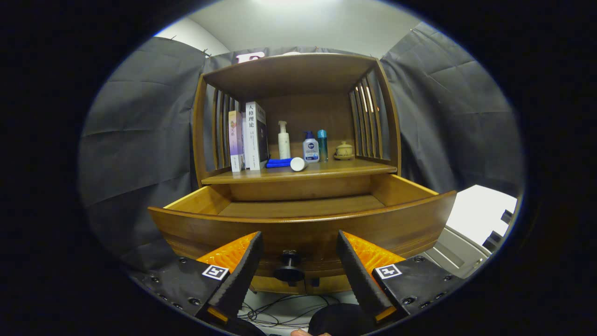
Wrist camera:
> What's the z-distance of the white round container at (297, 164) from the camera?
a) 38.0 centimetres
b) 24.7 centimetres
a
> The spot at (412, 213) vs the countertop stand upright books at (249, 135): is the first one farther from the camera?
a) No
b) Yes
a
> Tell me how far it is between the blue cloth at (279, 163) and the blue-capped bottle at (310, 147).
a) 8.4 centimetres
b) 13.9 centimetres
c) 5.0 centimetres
b
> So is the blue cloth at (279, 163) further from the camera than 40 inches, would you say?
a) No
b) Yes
a
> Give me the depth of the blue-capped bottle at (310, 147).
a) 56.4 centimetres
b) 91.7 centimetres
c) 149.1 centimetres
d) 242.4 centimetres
a
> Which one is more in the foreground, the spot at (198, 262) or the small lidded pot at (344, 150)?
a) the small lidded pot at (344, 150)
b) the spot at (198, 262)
b
